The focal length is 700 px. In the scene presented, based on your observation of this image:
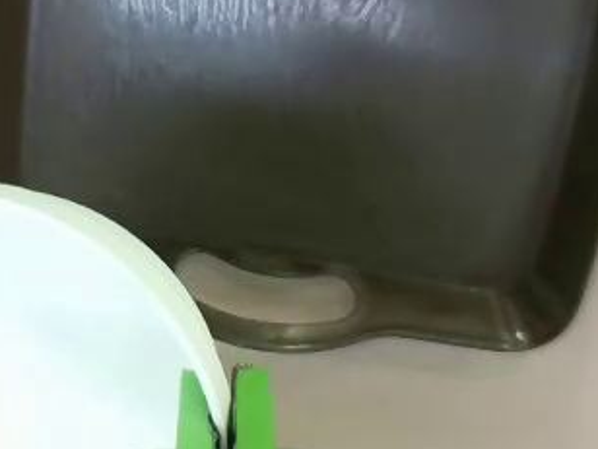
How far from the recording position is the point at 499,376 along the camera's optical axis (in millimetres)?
347

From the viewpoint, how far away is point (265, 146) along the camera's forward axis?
0.31 meters

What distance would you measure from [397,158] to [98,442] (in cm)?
18.7

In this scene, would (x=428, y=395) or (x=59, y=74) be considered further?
(x=428, y=395)

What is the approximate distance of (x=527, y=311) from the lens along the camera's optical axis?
0.32 meters

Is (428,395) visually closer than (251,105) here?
No

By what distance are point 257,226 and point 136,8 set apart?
0.11 metres

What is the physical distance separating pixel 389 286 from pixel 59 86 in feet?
0.58

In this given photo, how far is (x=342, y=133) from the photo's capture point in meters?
0.30

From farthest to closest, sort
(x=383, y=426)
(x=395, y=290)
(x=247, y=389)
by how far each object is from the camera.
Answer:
1. (x=383, y=426)
2. (x=395, y=290)
3. (x=247, y=389)

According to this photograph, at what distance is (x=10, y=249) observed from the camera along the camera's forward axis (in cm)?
14.4

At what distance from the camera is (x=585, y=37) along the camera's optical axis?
0.28m

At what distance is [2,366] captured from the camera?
6.27 inches

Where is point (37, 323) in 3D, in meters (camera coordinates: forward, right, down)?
(0.154, -0.060, 0.023)

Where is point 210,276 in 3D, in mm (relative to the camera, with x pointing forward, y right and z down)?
(327, -41, 25)

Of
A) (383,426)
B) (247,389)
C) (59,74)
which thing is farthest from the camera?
(383,426)

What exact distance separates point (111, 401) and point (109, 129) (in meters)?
0.17

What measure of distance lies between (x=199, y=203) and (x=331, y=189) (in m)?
0.06

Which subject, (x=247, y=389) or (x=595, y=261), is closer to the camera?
(x=247, y=389)

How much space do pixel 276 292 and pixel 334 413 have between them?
0.251 feet

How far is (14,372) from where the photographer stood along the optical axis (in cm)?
16.0

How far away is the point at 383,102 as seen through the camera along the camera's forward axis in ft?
0.98

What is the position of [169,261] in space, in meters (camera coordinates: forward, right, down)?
(0.326, -0.060, 0.017)
